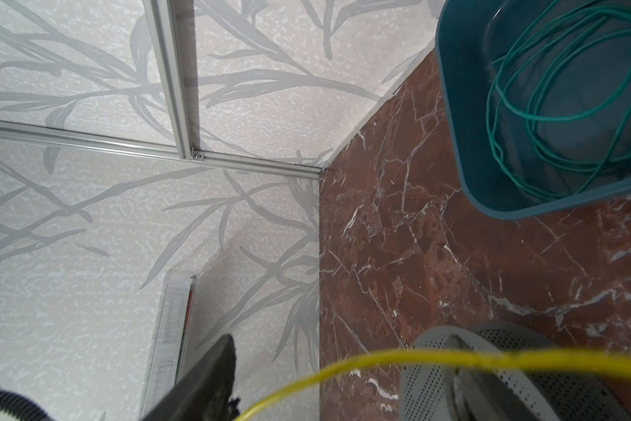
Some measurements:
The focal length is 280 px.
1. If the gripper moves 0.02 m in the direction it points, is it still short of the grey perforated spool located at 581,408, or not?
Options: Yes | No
Yes
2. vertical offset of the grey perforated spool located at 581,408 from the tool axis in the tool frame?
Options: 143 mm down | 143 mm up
143 mm down
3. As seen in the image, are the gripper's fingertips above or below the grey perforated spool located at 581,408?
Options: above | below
above
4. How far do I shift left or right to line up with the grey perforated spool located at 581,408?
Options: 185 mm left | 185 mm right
185 mm right
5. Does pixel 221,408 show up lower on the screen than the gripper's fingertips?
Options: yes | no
yes
